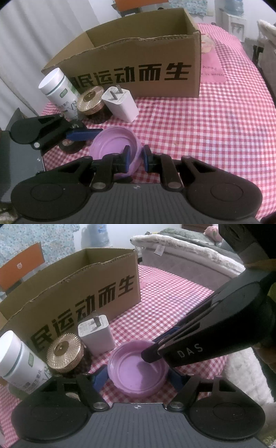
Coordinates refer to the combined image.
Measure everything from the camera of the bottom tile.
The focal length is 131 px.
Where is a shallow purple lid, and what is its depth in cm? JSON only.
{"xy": [138, 372], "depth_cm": 14.4}
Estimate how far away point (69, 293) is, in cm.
14.4
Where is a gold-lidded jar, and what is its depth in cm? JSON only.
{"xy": [65, 351], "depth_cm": 14.2}
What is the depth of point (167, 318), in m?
0.220
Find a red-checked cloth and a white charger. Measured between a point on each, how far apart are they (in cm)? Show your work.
Red-checked cloth: pixel (169, 306), depth ≈ 24.1 cm
White charger: pixel (96, 336), depth ≈ 16.0 cm
Gap in the image plane ≈ 12.5 cm
Depth gap = 24.1 - 16.0 = 8.1 cm
Straight-line distance = sqrt(gap in the image plane^2 + depth gap^2) = sqrt(12.5^2 + 8.1^2) = 14.9 cm
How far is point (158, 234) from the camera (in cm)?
61.0
